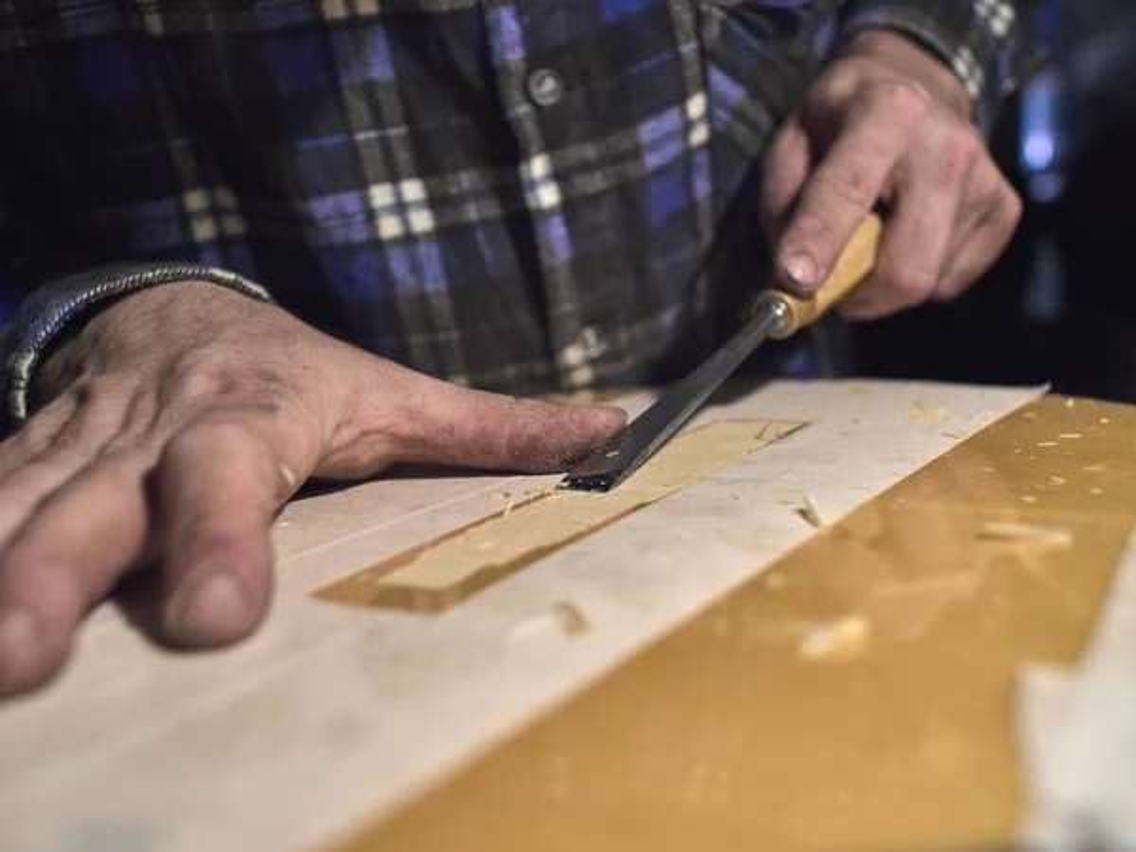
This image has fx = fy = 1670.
[request] delta depth the point at 487,188 vs the wood shaving at 1027,532 in cm? Format: JSON
[reply] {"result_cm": 26.9}
[request] Tell me the distance between the camera and the chisel. [cm] Format: JSON
[reply] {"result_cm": 71.5}
[request] Depth reading at the point at 264,389 in cm? Format: JSON
[reply] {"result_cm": 58.7}
[request] What's the range from the camera to the point at 233,491 in cm? Format: JSON
[reply] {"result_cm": 52.1}
[request] Estimate depth: the point at 421,165. [cm] Format: JSON
[reply] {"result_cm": 80.6}
[request] Give the 3D distance separating the point at 264,389 and the chisel at 720,366. [cm] Format: JSON
[reply] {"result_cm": 21.5}
